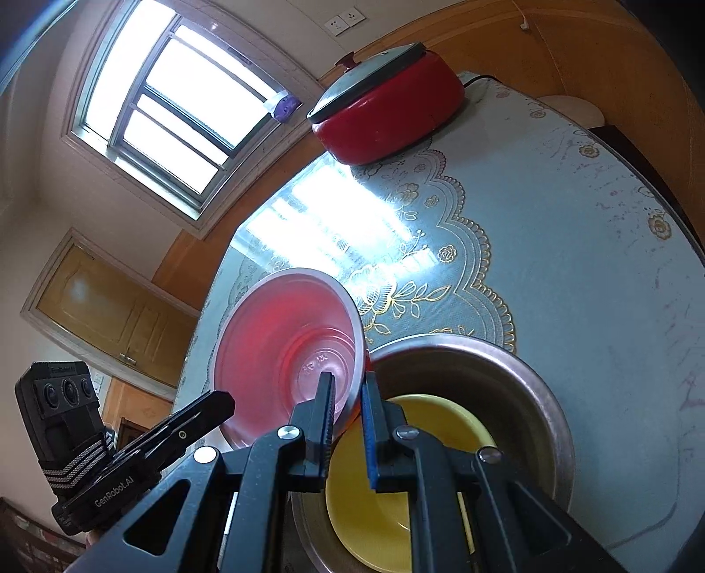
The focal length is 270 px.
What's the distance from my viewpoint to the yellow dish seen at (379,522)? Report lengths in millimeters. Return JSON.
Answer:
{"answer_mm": 146}
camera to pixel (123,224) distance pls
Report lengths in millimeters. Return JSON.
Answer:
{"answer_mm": 1646}
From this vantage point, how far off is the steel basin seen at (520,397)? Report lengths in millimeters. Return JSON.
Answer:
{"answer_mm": 111}
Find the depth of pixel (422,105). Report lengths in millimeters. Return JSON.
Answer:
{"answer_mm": 338}
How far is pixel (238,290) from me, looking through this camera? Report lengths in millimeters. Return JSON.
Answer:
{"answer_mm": 607}
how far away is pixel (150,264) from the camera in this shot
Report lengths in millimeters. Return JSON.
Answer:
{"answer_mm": 2054}
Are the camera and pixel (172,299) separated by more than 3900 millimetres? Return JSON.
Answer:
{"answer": false}
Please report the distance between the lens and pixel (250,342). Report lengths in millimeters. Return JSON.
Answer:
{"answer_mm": 184}
